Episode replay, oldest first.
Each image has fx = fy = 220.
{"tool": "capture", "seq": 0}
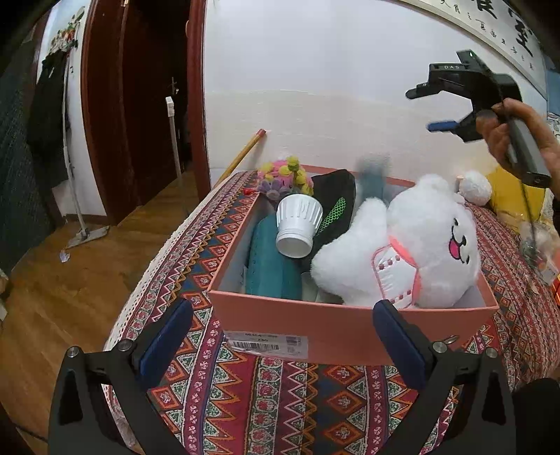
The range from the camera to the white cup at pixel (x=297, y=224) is 235 mm.
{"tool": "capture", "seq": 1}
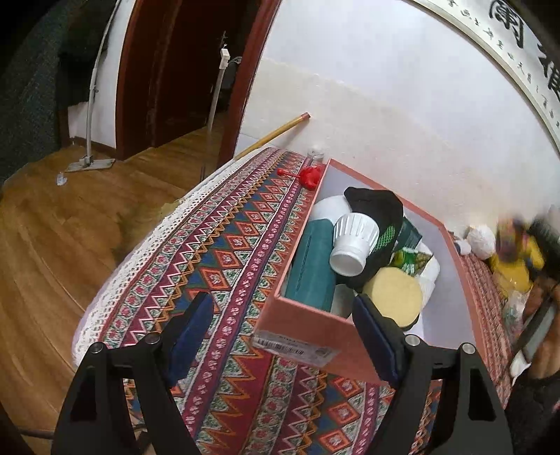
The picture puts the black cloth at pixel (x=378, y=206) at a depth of 284 mm.
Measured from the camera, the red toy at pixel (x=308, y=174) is 497 mm away.
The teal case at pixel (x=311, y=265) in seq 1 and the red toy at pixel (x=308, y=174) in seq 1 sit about 323 mm from each other.
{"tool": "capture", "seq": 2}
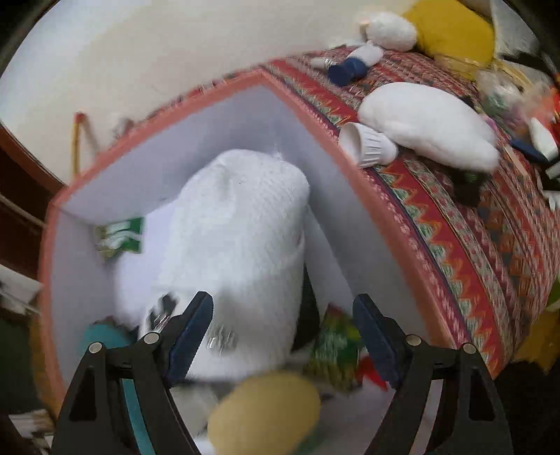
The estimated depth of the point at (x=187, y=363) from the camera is 73 mm.
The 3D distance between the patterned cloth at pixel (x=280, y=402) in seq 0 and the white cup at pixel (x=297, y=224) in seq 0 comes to 198 mm.
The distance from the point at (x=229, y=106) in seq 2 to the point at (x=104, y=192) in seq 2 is 176 mm.
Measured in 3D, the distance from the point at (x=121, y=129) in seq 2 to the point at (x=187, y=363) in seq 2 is 626 mm.
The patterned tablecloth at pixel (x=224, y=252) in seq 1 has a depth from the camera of 310 mm.
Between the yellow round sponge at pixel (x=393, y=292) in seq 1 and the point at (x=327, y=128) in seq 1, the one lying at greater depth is the point at (x=327, y=128) in seq 1.
